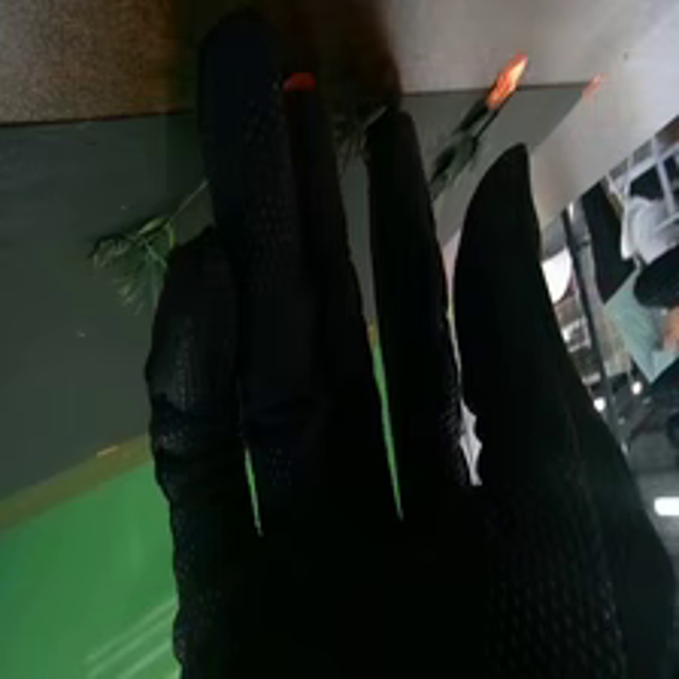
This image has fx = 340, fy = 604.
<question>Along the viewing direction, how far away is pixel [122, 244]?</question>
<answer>5.4 inches</answer>
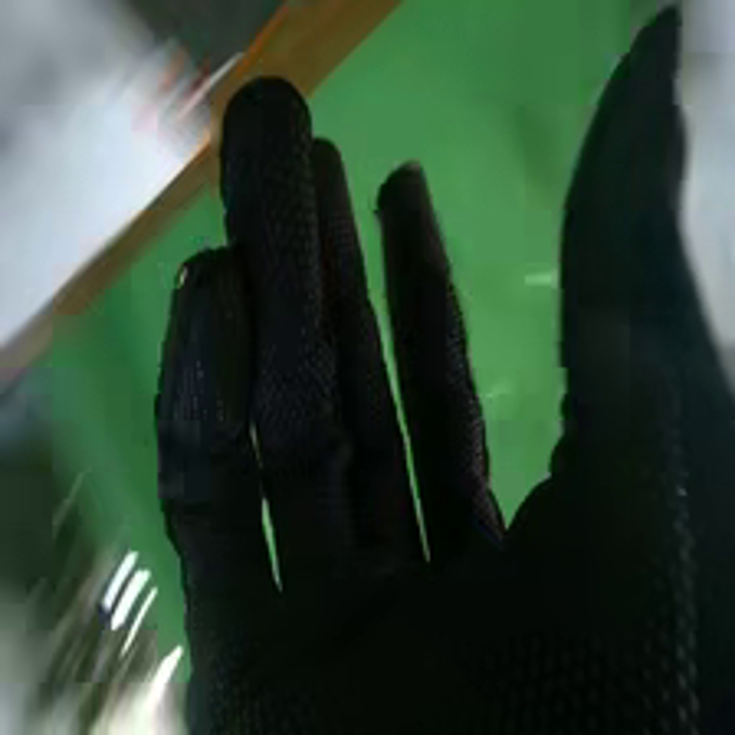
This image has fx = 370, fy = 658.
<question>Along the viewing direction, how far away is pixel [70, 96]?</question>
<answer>8.8 inches</answer>
